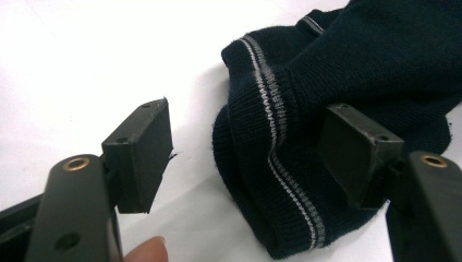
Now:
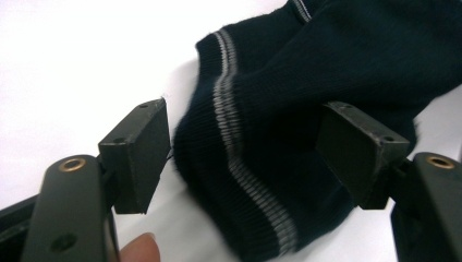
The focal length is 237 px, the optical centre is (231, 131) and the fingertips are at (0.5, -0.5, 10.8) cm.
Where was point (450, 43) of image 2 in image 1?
out of view
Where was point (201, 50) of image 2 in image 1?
[228, 55]
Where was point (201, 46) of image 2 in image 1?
[227, 51]
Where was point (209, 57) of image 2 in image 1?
[238, 59]
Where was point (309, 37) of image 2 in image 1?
[341, 28]
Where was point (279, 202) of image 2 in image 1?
[310, 198]
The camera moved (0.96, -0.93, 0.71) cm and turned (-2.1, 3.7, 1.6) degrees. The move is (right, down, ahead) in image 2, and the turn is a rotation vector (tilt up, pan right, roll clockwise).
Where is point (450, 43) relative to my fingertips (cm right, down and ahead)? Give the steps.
In image 1: out of view, so can't triangulate
Depth ≈ 12.3 cm
Right of the camera = (x - centre x) × depth / focal length = (450 - 231) × 12.3 / 237 = 11.4 cm
Down from the camera = (y - centre y) × depth / focal length = (43 - 131) × 12.3 / 237 = -4.6 cm
Offset = (right, down, depth) - fingertips = (11.4, -4.6, 12.3) - (0.5, -0.5, 10.8) = (10.9, -4.1, 1.5) cm
Would the fingertips close on that exact spot? no
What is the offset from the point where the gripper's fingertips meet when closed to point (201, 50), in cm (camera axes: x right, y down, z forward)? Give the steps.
In image 1: (228, 55)
Lens distortion: small
Without the rotation = (228, 55) rotated by (2.1, -3.7, -1.6) degrees = (210, 45)
Shift in x = 210 - 201 = 9 px, too small to triangulate
Depth ≈ 15.9 cm
Right of the camera = (x - centre x) × depth / focal length = (201 - 231) × 15.9 / 237 = -2.0 cm
Down from the camera = (y - centre y) × depth / focal length = (50 - 131) × 15.9 / 237 = -5.4 cm
Offset = (right, down, depth) - fingertips = (-2.0, -5.4, 15.9) - (0.5, -0.5, 10.8) = (-2.5, -4.9, 5.1) cm
Would the fingertips close on that exact spot? no
